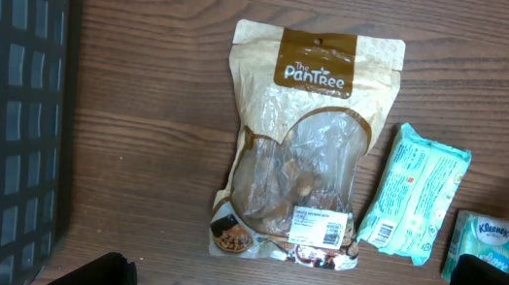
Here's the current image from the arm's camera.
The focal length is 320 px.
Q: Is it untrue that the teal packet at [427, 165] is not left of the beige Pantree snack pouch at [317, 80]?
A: No.
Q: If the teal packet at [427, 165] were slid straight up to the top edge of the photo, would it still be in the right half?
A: Yes.
